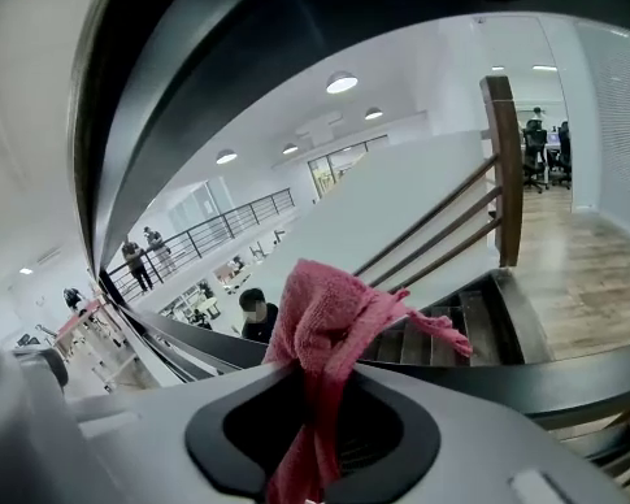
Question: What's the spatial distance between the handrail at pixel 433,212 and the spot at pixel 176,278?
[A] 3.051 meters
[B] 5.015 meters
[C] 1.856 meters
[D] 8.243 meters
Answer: B

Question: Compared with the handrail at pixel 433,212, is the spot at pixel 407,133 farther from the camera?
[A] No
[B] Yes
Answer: B

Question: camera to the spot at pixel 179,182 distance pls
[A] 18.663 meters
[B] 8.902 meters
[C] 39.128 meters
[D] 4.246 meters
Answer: D

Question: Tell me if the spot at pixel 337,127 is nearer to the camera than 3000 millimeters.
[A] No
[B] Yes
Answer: A

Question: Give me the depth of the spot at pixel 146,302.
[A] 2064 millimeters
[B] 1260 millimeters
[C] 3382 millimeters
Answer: C

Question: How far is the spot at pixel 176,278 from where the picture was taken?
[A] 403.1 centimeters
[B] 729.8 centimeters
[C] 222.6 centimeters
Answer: A

